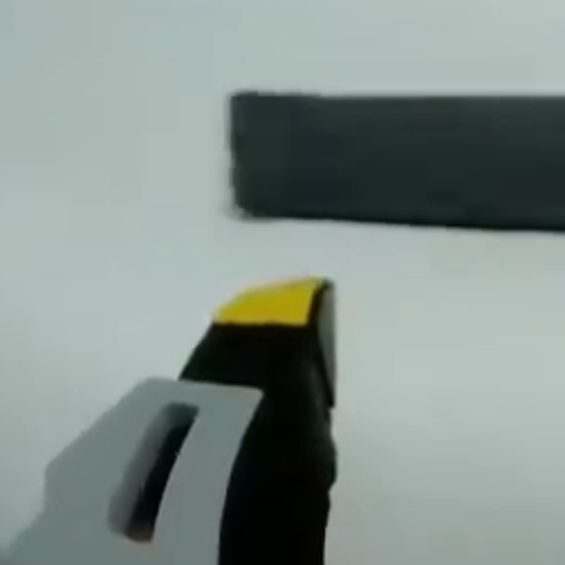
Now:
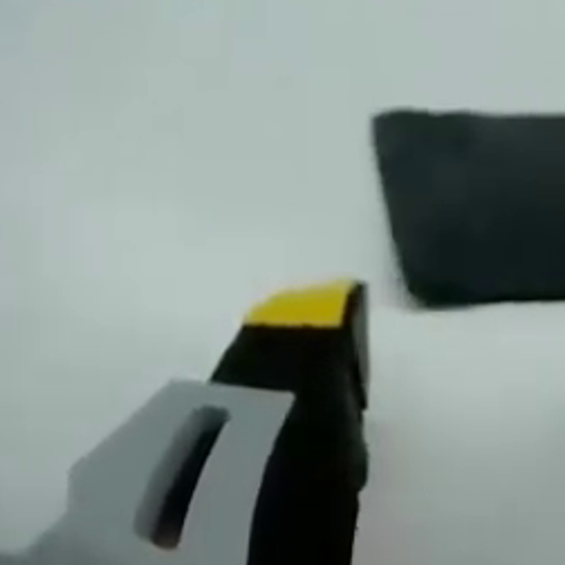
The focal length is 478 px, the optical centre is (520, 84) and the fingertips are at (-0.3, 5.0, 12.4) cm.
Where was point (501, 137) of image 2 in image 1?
[332, 113]
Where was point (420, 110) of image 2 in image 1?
[265, 91]
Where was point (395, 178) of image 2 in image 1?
[242, 142]
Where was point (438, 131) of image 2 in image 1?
[277, 107]
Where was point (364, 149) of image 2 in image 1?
[219, 126]
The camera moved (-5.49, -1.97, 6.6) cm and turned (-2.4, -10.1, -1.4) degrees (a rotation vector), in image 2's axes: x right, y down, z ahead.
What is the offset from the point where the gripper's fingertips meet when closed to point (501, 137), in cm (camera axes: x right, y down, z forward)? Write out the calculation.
Same point in image 1: (332, 113)
Lens distortion: too large to triangulate
Depth by eye ~ 20.4 cm
Right of the camera = (x - centre x) * depth / focal length = (501 - 520) * 20.4 / 478 = -0.8 cm
Down from the camera = (y - centre y) * depth / focal length = (137 - 84) * 20.4 / 478 = 2.3 cm
From the fingertips = (right, down, depth) - fingertips = (-0.8, 2.3, 20.4) - (-0.3, 5.0, 12.4) = (-0.5, -2.7, 8.0) cm
Between the fingers? no
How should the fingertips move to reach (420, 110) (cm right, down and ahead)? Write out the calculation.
Same point in image 1: (265, 91)
Lens distortion: too large to triangulate
Depth by eye ~ 20.5 cm
Right of the camera = (x - centre x) * depth / focal length = (420 - 520) * 20.5 / 478 = -4.3 cm
Down from the camera = (y - centre y) * depth / focal length = (110 - 84) * 20.5 / 478 = 1.1 cm
From the fingertips = (right, down, depth) - fingertips = (-4.3, 1.1, 20.5) - (-0.3, 5.0, 12.4) = (-4.0, -3.9, 8.1) cm
Between the fingers? no
